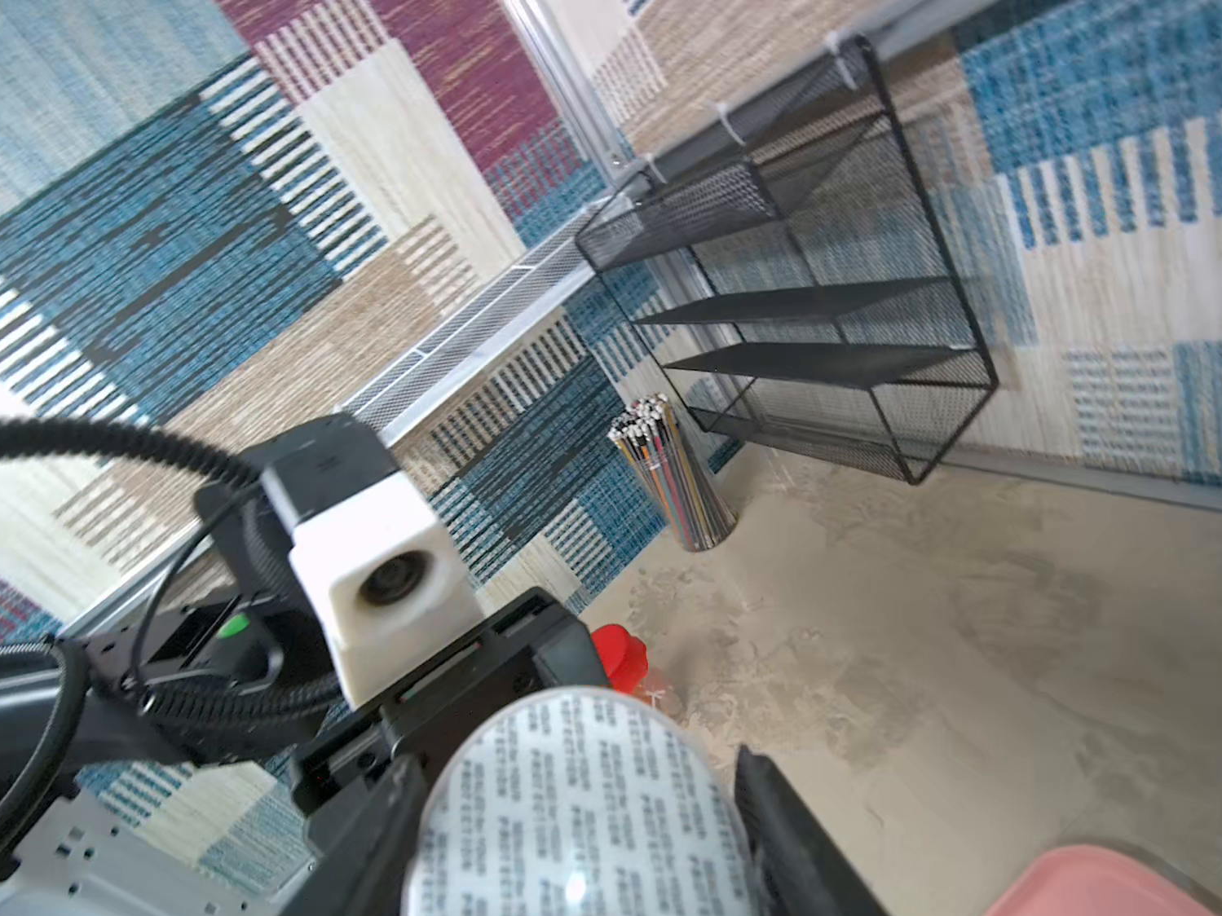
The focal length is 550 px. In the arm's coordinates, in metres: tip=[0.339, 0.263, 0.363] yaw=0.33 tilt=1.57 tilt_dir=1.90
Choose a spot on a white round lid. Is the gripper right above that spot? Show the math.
White round lid: pixel (582, 853)
Going straight down, the gripper lands at: (584, 797)
Error right in the picture ≈ 0.002 m
Error up in the picture ≈ -0.012 m
Picture right, in the arm's axes = (cos(yaw), sin(yaw)) = (cos(0.33), sin(0.33)) = (0.946, 0.324)
Picture up, in the arm's axes = (-sin(yaw), cos(yaw)) = (-0.324, 0.946)
Move = error right × picture right + error up × picture up = 0.002 × (0.946, 0.324) + (-0.012) × (-0.324, 0.946) = (0.006, -0.011) m
New position = tip + move = (0.339, 0.263) + (0.006, -0.011) = (0.345, 0.252) m
Distance to move = √(0.006² + (-0.011)²) = 0.013 m
Lined up (within 0.02 m)? 0.013 < 0.02, so yes
